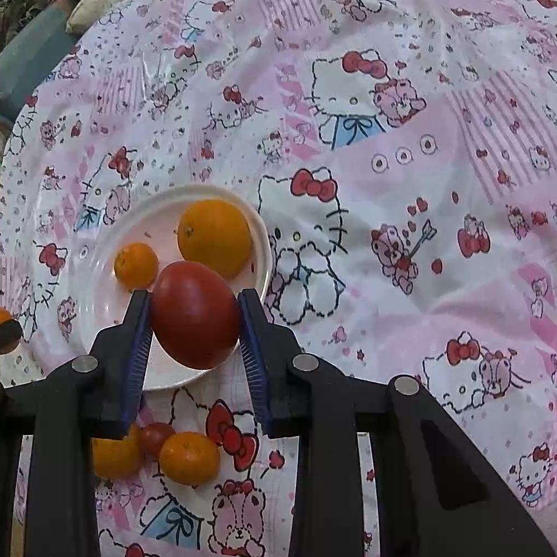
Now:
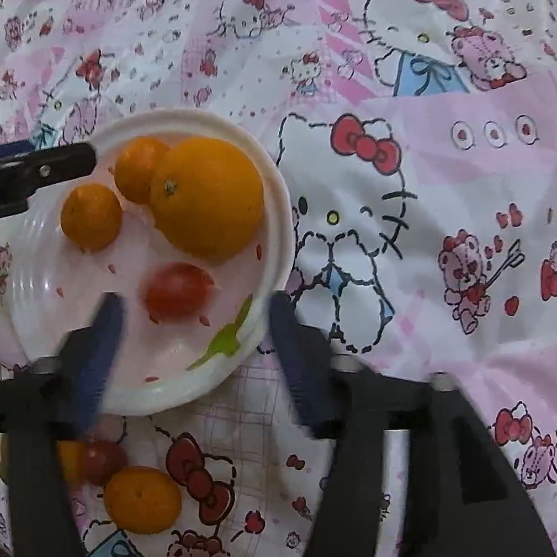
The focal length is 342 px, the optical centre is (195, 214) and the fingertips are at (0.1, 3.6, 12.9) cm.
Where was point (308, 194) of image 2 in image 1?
[280, 225]
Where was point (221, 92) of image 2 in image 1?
[217, 169]
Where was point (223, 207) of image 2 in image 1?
[224, 238]
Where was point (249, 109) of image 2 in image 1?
[238, 177]
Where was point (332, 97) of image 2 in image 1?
[291, 159]
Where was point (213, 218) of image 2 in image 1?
[219, 246]
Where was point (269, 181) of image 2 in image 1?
[253, 221]
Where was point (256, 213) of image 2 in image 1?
[247, 241]
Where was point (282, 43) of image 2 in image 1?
[255, 127]
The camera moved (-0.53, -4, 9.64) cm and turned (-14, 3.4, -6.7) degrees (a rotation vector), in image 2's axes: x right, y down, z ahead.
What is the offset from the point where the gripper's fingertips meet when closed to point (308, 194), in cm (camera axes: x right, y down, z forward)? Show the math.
Same point in image 1: (280, 225)
Lens distortion: small
With the camera's turn undone = (280, 225) rotated by (14, -3.4, 6.7) degrees = (263, 150)
Parallax in x = 263 - 308 = -45 px
Pixels from centre = 263 - 195 = 68 px
Depth = (focal length * move right - pixels from centre * move ahead) / parallax = (342 * (-0.53) - 68 * 9.64) / (-45) = (-181.26 - 655.52) / (-45) = -836.78 / (-45) = 18.6 cm
Right of the camera: about 6.4 cm
Down from the camera: about -1.2 cm
Offset = (right, down, depth) - fingertips = (6.4, -1.2, 18.6) - (0.1, 3.6, 12.9) = (6.3, -4.8, 5.7) cm
Between the fingers? no
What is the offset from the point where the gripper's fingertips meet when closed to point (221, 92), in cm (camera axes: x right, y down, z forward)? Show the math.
Same point in image 1: (217, 169)
Lens distortion: too large to triangulate
Depth by eye: about 24.1 cm
Right of the camera: about 1.9 cm
Down from the camera: about -9.0 cm
Offset = (right, down, depth) - fingertips = (1.9, -9.0, 24.1) - (0.1, 3.6, 12.9) = (1.8, -12.6, 11.2) cm
Between the fingers? no
